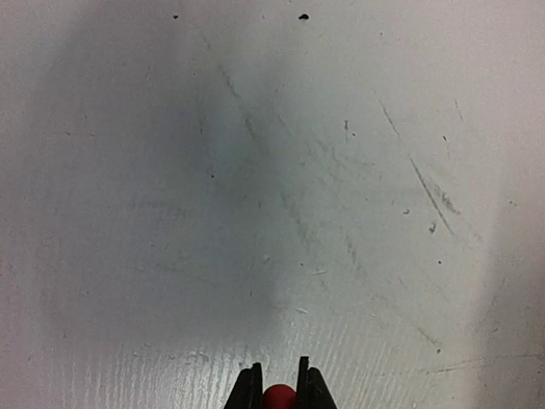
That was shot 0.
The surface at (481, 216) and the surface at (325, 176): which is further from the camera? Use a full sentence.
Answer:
Between the surface at (481, 216) and the surface at (325, 176), the object deeper in the scene is the surface at (481, 216).
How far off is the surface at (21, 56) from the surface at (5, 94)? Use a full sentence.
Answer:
Measured point to point, the surface at (5, 94) and the surface at (21, 56) are 0.6 inches apart.
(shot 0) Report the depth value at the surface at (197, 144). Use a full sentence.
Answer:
As far as I can tell, the surface at (197, 144) is 5.0 inches from the camera.
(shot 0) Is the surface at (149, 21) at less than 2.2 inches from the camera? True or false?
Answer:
false
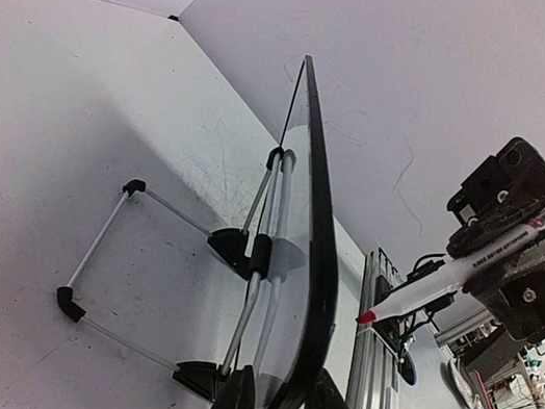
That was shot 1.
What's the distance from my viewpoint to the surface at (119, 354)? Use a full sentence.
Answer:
The surface at (119, 354) appears at a camera distance of 8.6 inches.
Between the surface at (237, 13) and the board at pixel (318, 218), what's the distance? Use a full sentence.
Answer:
The vector from the surface at (237, 13) to the board at pixel (318, 218) has a length of 31.5 inches.
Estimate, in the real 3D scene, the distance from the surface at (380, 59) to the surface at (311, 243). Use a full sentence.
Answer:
Between the surface at (380, 59) and the surface at (311, 243), the distance is 28.1 inches.
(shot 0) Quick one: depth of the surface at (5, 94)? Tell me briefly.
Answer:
The surface at (5, 94) is at a depth of 4.2 inches.
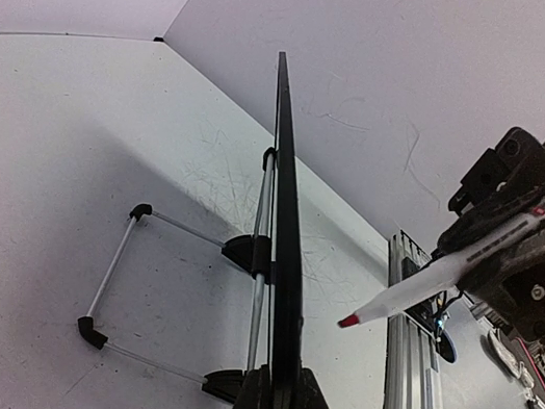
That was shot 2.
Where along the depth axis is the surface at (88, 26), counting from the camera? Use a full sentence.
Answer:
The distance between the lens and the surface at (88, 26) is 22.1 inches.
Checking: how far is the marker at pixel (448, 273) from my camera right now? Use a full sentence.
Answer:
The marker at pixel (448, 273) lies at roughly 3.8 inches from the camera.
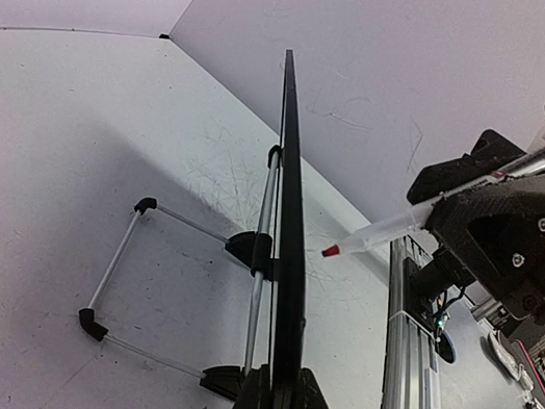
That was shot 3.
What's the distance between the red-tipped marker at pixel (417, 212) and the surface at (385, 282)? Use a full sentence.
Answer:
The straight-line distance between the red-tipped marker at pixel (417, 212) and the surface at (385, 282) is 20.3 inches.
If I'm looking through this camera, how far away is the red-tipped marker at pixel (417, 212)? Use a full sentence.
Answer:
The red-tipped marker at pixel (417, 212) sits 4.7 inches from the camera.
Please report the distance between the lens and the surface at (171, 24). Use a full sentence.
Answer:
Measured from the camera, the surface at (171, 24) is 30.6 inches away.
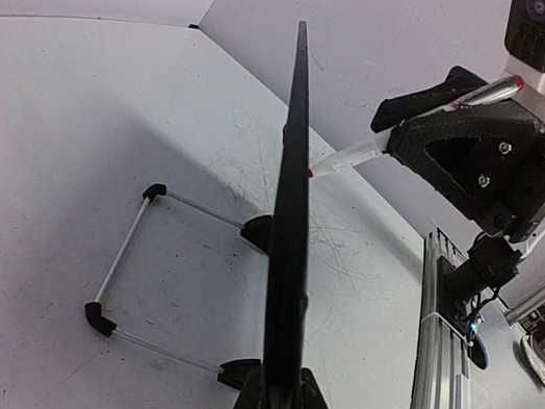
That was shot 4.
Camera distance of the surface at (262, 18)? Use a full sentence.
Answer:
The distance between the lens and the surface at (262, 18) is 29.1 inches.
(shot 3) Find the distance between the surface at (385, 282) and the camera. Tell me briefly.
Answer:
The depth of the surface at (385, 282) is 23.4 inches.
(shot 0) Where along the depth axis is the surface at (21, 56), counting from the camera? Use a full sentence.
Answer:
From where the picture was taken, the surface at (21, 56) is about 4.3 inches away.
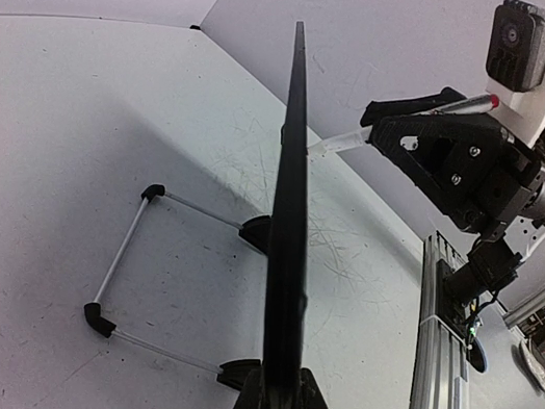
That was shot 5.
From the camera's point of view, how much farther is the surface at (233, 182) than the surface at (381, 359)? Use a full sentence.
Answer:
The surface at (233, 182) is farther from the camera than the surface at (381, 359) by 2.4 inches.
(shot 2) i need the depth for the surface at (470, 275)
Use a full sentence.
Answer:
From the lens, the surface at (470, 275) is about 3.7 inches away.
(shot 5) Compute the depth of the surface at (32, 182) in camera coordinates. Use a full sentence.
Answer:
The camera sees the surface at (32, 182) at a depth of 9.6 inches.
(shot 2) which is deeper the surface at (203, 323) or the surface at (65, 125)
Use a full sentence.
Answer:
Out of the surface at (203, 323) and the surface at (65, 125), the one further from the camera is the surface at (65, 125).
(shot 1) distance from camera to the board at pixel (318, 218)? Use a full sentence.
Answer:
The camera depth at the board at pixel (318, 218) is 3.6 inches.
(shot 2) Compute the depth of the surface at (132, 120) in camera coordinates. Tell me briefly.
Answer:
The depth of the surface at (132, 120) is 17.7 inches.
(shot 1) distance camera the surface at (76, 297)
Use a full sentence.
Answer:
The surface at (76, 297) lies at roughly 8.6 inches from the camera.
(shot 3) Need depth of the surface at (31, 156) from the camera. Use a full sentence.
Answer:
As far as I can tell, the surface at (31, 156) is 11.1 inches from the camera.
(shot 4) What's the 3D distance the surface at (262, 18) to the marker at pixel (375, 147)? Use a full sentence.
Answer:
The surface at (262, 18) and the marker at pixel (375, 147) are 28.2 inches apart.
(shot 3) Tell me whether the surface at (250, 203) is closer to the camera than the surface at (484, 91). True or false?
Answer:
true
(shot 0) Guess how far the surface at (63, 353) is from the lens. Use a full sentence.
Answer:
The surface at (63, 353) has a depth from the camera of 4.5 inches.
